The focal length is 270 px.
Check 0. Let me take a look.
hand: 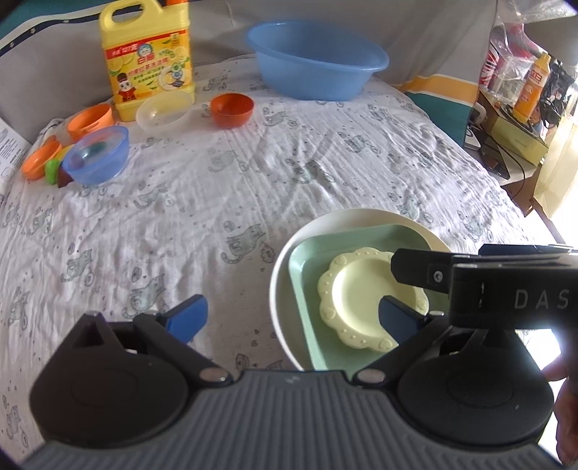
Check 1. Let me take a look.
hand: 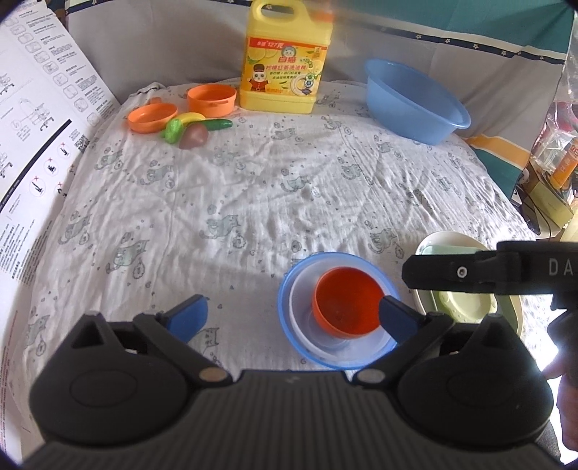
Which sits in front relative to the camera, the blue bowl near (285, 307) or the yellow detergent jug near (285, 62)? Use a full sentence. The blue bowl near (285, 307) and the yellow detergent jug near (285, 62) differ in depth, and the closer of them is the blue bowl.
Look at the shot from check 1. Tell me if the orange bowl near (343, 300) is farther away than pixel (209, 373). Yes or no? Yes
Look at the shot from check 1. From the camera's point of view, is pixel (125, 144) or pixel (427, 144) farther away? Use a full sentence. When pixel (427, 144) and pixel (125, 144) are compared by camera distance, the farther is pixel (427, 144).
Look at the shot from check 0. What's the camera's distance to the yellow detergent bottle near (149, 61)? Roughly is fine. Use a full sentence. The yellow detergent bottle near (149, 61) appears at a camera distance of 0.32 m.
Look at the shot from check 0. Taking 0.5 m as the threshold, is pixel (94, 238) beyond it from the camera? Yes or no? No
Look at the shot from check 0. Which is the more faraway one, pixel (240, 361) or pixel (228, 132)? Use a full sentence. Ranking pixel (240, 361) and pixel (228, 132) by depth, the farther comes out as pixel (228, 132).
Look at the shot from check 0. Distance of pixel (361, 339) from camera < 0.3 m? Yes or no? Yes
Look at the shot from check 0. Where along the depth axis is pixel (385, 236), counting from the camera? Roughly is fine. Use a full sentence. The camera sees pixel (385, 236) at a depth of 0.26 m.
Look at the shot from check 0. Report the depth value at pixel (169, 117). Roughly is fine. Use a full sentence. From the lens, pixel (169, 117) is about 0.38 m away.
